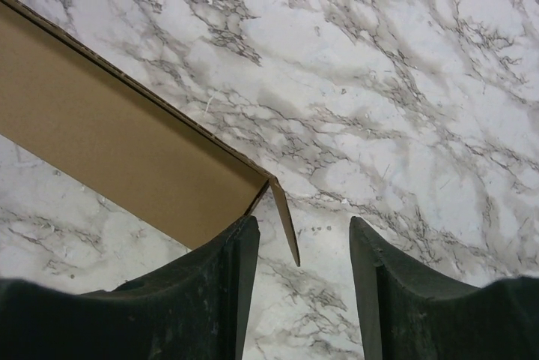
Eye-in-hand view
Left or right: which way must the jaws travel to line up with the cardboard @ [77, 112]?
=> left
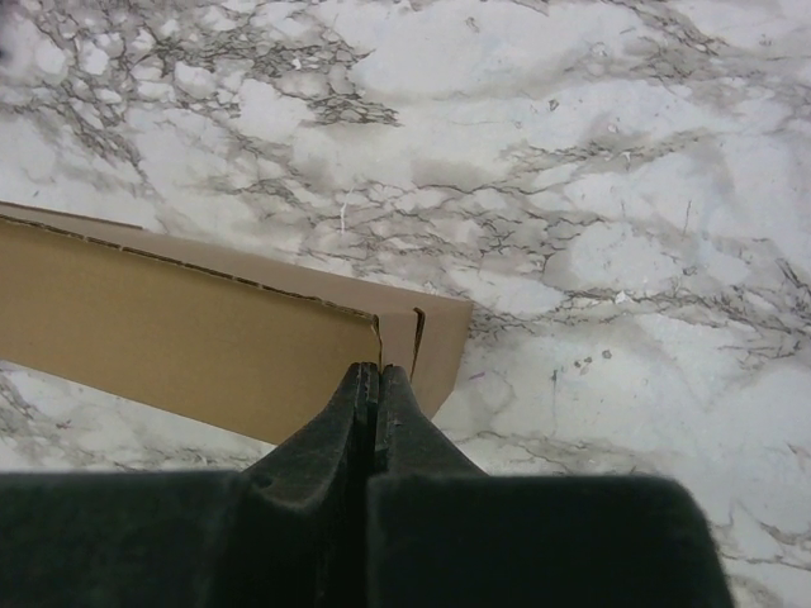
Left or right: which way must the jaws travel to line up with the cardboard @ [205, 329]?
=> left
